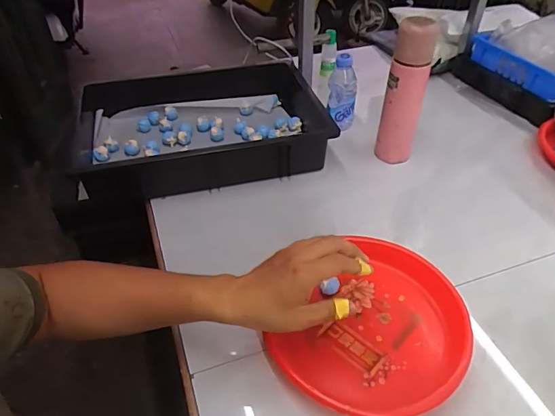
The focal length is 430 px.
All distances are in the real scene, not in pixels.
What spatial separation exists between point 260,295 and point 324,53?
70.6cm

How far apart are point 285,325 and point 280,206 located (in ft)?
1.04

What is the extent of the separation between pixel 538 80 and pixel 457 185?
34.0cm

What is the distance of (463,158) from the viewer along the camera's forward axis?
0.82m

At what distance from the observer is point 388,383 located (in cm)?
49.5

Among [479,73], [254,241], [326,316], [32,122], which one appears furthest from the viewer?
[32,122]

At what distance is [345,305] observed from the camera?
0.46 m

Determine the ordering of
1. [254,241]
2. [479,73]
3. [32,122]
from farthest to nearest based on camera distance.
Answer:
[32,122] > [479,73] > [254,241]

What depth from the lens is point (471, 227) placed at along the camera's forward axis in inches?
26.57

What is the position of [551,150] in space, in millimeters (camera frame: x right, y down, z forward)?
(532, -111, 829)

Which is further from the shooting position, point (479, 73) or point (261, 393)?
point (479, 73)

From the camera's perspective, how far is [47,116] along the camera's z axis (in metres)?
1.82

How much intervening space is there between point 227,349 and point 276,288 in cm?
13.7

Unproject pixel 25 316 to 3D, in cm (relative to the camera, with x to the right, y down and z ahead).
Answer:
(-24.6, 10.6, 41.7)

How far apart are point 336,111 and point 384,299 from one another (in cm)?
42.5

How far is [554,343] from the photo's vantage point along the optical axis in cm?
53.5

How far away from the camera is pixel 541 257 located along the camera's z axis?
2.087 feet

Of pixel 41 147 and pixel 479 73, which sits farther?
pixel 41 147

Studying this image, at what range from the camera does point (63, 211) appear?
117.9 cm

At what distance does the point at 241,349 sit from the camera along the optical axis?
1.718 ft

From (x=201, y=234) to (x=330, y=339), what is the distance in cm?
28.8

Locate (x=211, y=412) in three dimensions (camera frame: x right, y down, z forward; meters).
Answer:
(-0.074, 0.229, 0.478)

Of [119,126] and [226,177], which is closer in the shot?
[226,177]
